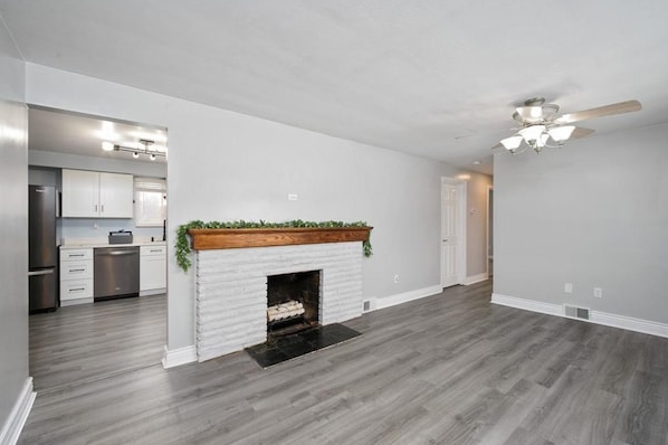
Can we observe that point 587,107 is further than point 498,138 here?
No

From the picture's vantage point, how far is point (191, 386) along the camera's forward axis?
232 centimetres

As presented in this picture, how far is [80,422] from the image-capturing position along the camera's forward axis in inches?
74.5

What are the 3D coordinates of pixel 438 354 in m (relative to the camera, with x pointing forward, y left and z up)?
(2.91, -1.07, -1.36)

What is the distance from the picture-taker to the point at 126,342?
3147 millimetres

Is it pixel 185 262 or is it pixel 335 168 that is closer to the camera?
pixel 185 262

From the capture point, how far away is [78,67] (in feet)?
7.08

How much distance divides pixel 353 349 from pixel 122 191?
4.95 m

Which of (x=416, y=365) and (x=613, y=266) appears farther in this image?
(x=613, y=266)

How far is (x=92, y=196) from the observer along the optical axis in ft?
15.9

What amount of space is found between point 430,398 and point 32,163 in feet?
20.8

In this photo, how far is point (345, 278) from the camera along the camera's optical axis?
153 inches

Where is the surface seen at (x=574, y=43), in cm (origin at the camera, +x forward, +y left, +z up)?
(183, -153, 114)

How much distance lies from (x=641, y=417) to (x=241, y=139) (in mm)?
4056

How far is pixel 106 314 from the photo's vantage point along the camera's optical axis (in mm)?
4077

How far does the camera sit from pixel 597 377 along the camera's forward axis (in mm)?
2537

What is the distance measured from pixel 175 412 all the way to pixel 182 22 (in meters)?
2.56

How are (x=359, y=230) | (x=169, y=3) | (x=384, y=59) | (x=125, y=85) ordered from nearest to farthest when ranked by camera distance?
(x=169, y=3) → (x=384, y=59) → (x=125, y=85) → (x=359, y=230)

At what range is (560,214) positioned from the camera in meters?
4.23

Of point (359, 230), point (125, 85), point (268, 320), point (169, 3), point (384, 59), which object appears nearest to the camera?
point (169, 3)

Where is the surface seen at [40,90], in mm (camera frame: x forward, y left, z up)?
(2136, 2244, 1011)

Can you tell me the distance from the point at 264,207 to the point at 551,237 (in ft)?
13.8

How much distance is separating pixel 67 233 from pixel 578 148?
8248 millimetres
